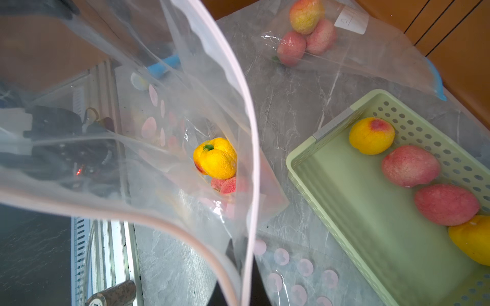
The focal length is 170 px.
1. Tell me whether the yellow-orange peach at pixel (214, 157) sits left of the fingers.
Yes
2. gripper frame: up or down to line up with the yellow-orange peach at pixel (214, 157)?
In the end effector's frame, pointing straight at the yellow-orange peach at pixel (214, 157) requires the gripper to move down.
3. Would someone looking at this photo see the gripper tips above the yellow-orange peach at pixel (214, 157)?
No.
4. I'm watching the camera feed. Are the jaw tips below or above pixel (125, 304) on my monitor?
In the picture, the jaw tips are above pixel (125, 304).
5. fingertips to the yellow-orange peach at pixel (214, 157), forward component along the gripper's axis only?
Along the gripper's pointing direction, the yellow-orange peach at pixel (214, 157) lies ahead of the fingertips by 18.0 centimetres.
